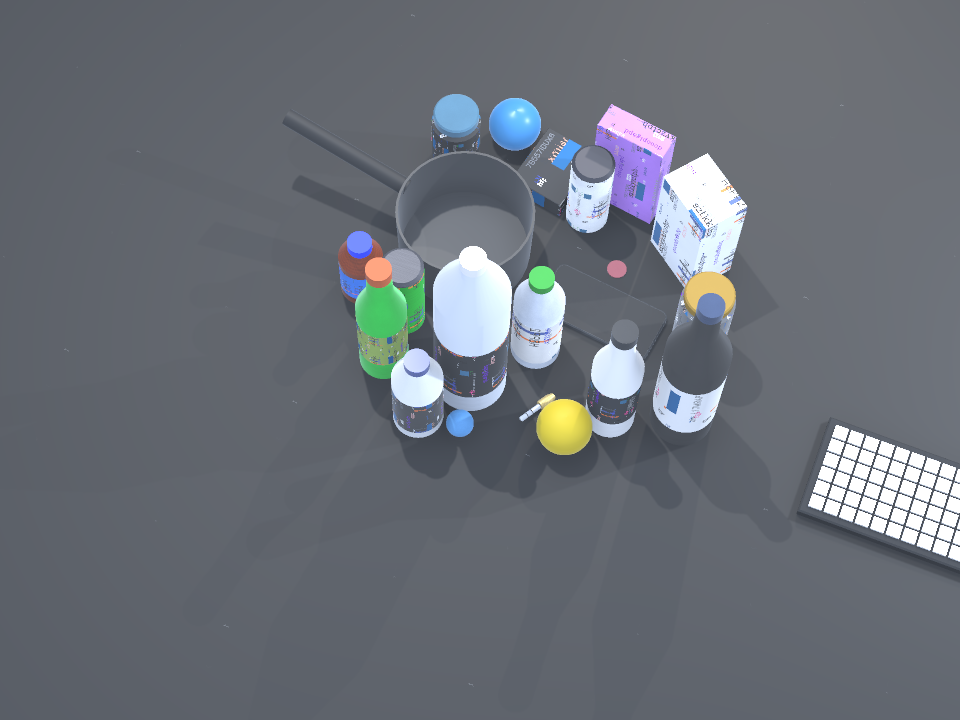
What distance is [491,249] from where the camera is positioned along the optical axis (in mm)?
2460

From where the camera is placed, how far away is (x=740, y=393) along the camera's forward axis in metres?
2.39

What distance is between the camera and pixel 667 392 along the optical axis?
7.383ft

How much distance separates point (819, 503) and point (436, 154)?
0.64m

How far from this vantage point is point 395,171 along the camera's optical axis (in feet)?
7.88

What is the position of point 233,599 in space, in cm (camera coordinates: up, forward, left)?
(-27.7, 226.6, 28.5)

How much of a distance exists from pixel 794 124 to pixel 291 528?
843mm

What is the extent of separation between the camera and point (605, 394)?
225.3 centimetres

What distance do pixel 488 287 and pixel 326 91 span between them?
0.54 metres

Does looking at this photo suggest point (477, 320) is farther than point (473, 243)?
No

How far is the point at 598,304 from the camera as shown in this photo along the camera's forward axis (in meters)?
2.42

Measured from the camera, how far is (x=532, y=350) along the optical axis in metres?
2.35

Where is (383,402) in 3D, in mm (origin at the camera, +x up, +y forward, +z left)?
(-51, 2374, 117)

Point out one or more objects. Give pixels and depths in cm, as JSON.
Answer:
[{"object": "ball", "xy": [564, 427], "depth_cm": 229.5}]

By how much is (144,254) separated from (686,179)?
68.2 centimetres

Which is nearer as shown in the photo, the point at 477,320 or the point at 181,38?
the point at 477,320

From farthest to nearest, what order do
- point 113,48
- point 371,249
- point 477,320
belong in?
1. point 113,48
2. point 371,249
3. point 477,320

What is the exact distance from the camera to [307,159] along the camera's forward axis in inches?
99.03
